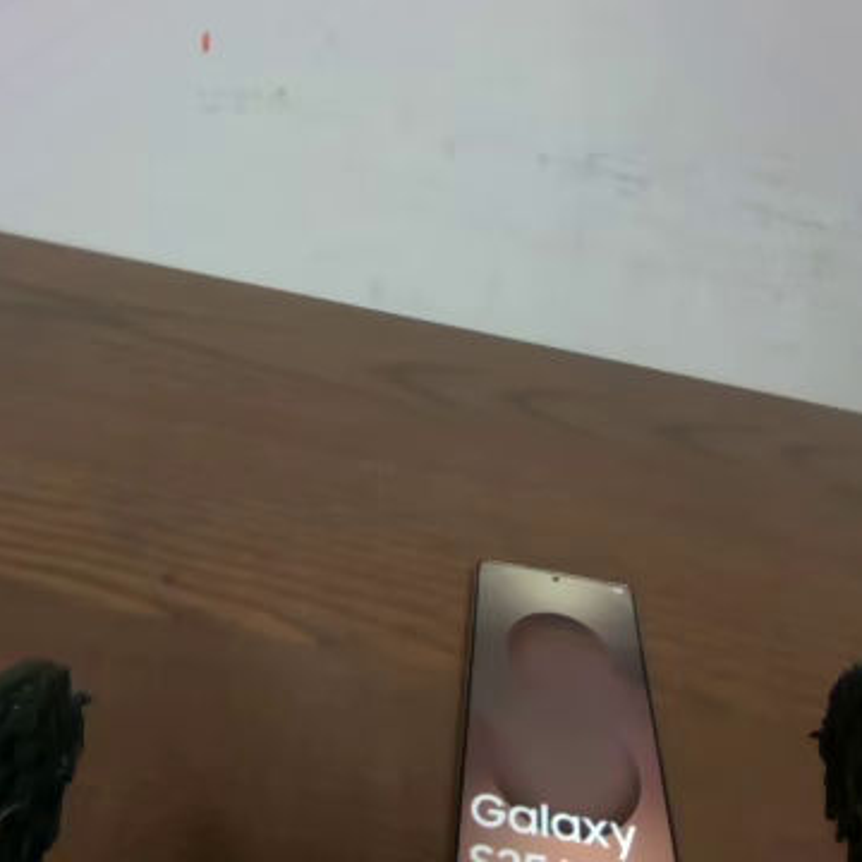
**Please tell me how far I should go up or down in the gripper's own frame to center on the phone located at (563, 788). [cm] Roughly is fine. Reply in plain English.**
In the wrist view, the vertical jog that puts the tool tip in line with the phone is 16 centimeters down.

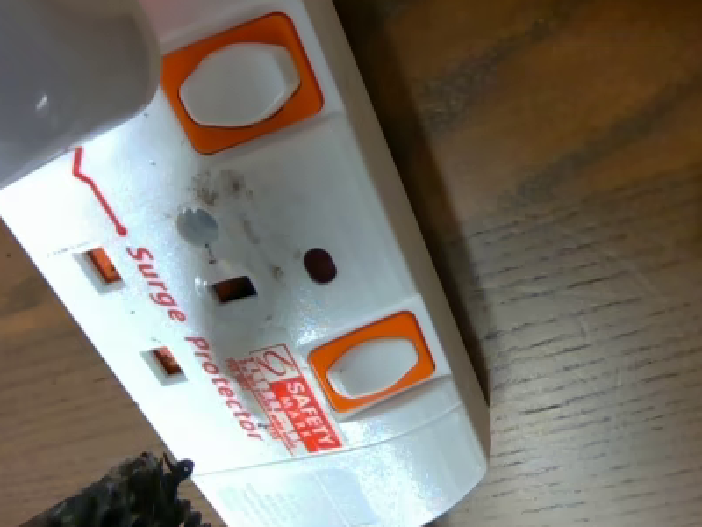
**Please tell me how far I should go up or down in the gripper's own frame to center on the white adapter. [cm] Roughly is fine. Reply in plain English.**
In the wrist view, the vertical jog that puts the tool tip in line with the white adapter is 4 centimeters up.

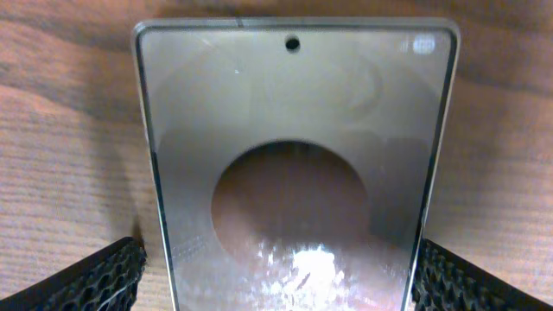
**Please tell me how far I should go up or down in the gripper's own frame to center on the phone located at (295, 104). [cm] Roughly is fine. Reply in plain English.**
In the wrist view, the vertical jog that puts the tool tip in line with the phone is 5 centimeters up.

